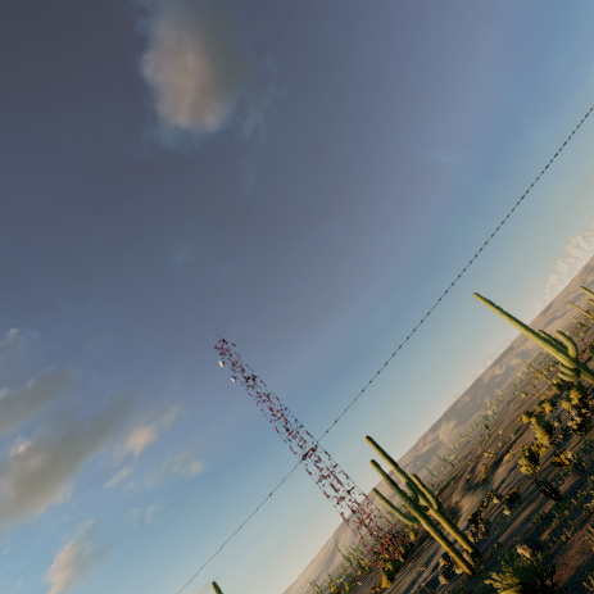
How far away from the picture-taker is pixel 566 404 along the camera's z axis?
53.5 m

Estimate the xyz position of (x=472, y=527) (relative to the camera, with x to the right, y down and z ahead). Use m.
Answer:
(14.81, 19.25, 36.82)

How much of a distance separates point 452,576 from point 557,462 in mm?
11086

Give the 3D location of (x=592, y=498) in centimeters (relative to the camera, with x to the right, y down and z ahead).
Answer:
(1344, 903, 1989)

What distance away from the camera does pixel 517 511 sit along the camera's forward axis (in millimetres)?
30090

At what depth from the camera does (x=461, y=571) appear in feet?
94.0

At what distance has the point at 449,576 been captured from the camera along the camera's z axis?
30.0 m

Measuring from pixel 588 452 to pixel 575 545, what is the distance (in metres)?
11.2

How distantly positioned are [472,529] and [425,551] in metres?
29.9

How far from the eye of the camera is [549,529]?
21404 millimetres

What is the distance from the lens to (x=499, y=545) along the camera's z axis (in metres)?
25.8

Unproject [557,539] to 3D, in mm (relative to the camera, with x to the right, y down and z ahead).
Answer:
(11603, 10671, 19572)

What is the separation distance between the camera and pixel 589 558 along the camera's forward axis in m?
15.4

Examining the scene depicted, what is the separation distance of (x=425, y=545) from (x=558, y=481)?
4896 cm

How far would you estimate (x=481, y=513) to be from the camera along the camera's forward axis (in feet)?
143

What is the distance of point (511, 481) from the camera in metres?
43.9
